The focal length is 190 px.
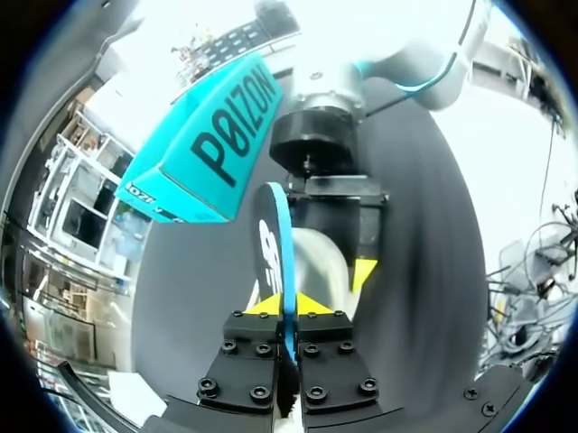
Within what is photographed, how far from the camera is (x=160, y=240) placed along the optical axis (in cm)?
39.6

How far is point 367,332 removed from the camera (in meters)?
0.17

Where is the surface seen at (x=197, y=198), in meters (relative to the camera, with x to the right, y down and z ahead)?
(-0.130, -0.032, 0.245)

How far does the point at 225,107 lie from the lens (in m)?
0.27

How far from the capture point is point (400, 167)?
0.763ft

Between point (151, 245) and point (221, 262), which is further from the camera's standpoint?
point (151, 245)

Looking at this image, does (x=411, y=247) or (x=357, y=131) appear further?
(x=357, y=131)

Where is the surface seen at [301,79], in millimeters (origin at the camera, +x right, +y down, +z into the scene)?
(13, -165, 177)

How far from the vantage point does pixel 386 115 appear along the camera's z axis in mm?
282

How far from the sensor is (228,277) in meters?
0.27

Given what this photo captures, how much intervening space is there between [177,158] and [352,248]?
242 millimetres

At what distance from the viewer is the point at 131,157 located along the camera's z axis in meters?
1.81

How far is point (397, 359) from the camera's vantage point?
0.454ft

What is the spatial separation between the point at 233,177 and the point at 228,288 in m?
0.18

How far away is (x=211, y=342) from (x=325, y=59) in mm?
415

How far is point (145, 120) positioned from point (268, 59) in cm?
207.1

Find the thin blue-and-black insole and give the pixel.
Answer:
[271, 234]

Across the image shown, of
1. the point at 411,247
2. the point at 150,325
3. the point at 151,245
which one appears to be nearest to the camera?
the point at 411,247
